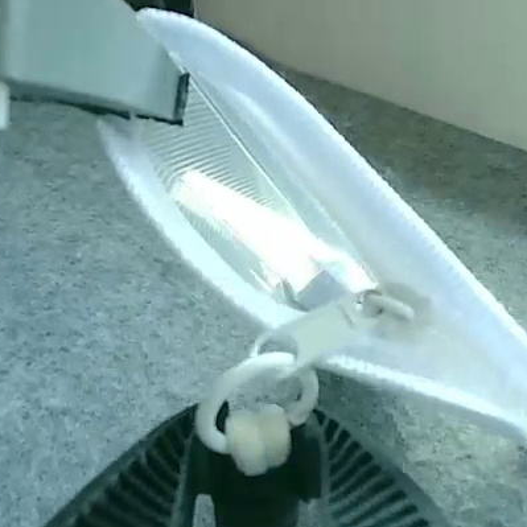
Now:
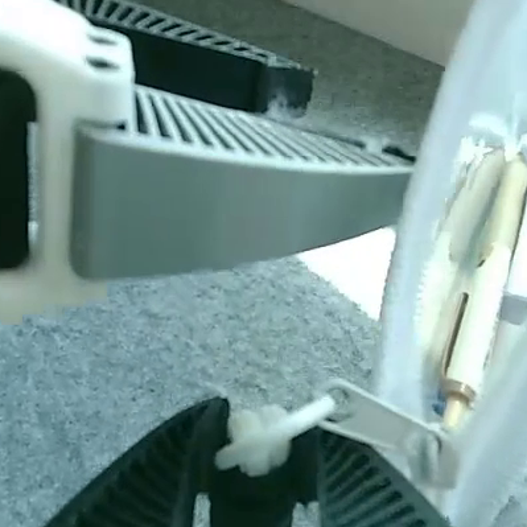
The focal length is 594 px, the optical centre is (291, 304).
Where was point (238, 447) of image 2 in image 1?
moved
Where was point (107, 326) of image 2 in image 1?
[120, 410]
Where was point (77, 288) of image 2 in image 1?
moved
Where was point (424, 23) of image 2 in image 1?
[459, 87]
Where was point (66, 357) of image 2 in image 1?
[73, 446]
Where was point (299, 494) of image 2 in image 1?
on the gripper
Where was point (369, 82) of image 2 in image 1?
[402, 147]
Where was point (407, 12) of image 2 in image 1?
[440, 78]
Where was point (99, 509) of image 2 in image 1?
on the gripper
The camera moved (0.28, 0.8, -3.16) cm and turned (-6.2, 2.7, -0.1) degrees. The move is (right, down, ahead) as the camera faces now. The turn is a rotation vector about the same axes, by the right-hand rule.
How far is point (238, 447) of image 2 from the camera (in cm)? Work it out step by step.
Same point in image 1: it moved, so can't triangulate
Estimated depth ≈ 11.5 cm
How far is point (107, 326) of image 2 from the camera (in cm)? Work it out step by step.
Same point in image 1: (120, 410)
Lens distortion: small
Without the rotation = (120, 410) rotated by (6.2, -2.7, 0.1) degrees = (92, 345)
Shift in y = 345 - 326 = 19 px
Pixels from centre = 345 - 304 = 41 px
Depth = (focal length * move down - pixels from centre * move ahead) / shift = (594 * 0.8 - 41 * (-3.16)) / 19 = (475.2 - (-129.56)) / 19 = 604.76 / 19 = 31.8 cm
